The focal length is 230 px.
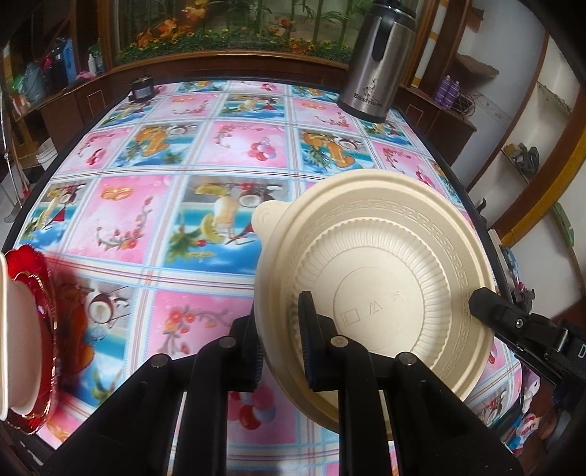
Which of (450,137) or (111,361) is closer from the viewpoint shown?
(111,361)

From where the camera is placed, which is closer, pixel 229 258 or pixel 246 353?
pixel 246 353

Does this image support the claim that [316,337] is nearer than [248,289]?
Yes

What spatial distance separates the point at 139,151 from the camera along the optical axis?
28.0 cm

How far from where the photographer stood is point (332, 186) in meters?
0.12

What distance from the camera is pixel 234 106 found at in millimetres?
385

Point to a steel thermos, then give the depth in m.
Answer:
(377,62), 0.316 m

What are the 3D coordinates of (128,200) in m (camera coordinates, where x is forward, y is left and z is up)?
(0.225, 0.186, 0.048)

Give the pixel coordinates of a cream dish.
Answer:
[18, 348]

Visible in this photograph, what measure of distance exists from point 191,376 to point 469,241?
0.545 ft

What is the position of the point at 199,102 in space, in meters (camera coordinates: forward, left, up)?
(0.386, 0.172, 0.287)

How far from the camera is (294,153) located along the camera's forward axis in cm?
30.8

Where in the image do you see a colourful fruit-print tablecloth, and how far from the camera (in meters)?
[183, 147], 0.292 meters

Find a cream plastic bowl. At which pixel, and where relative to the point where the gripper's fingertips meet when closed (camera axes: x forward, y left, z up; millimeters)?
[385, 278], offset (10, -70, 9)

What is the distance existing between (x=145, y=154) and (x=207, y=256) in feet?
0.69

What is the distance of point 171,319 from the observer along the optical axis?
165mm

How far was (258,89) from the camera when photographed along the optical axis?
449 millimetres

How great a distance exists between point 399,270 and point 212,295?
150 millimetres

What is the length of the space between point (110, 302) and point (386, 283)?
0.23m

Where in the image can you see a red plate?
[44, 293]

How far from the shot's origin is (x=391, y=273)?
0.14 m

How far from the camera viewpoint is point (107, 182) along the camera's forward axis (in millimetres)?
237
